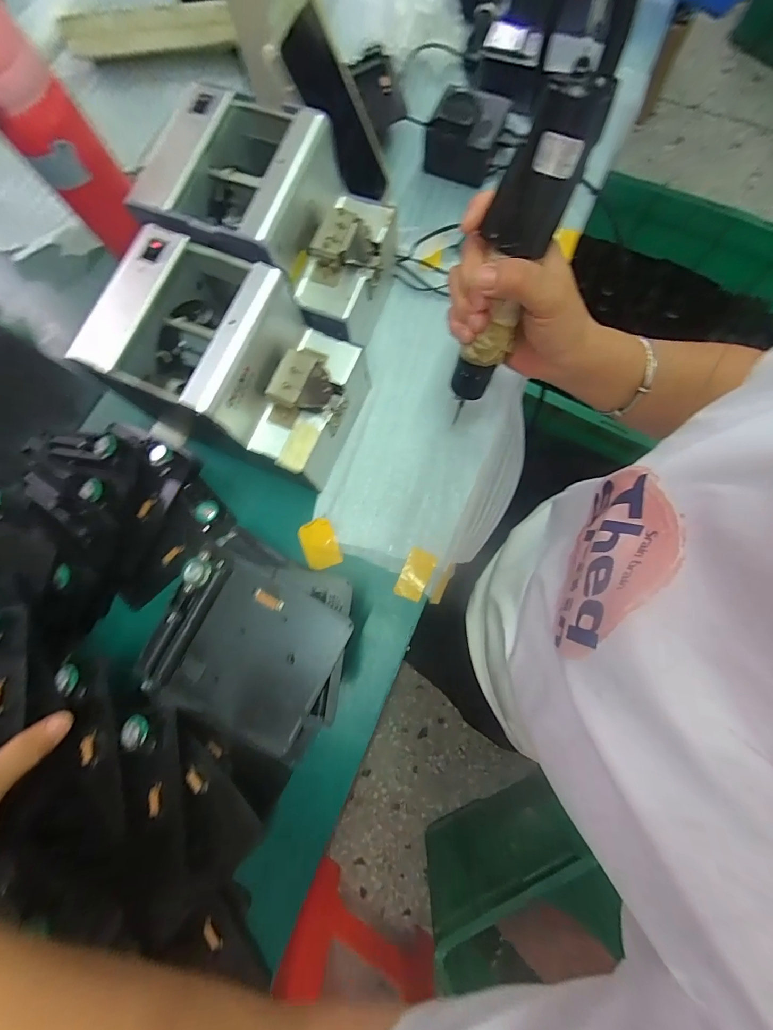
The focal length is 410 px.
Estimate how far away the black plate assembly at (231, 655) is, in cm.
30.2
